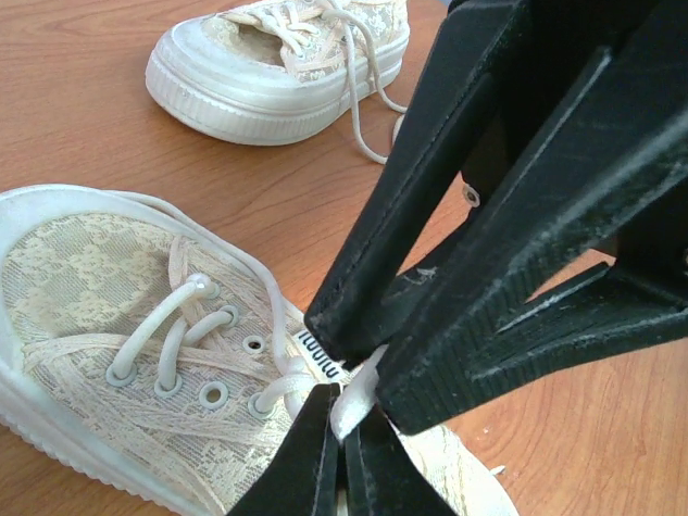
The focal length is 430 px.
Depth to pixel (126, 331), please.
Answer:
6.2 in
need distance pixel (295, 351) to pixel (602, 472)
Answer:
8.0 in
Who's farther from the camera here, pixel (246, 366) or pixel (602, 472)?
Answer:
pixel (602, 472)
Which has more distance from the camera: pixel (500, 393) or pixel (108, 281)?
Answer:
pixel (108, 281)
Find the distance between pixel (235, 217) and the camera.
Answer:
9.8 in
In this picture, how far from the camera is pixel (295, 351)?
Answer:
6.2 in
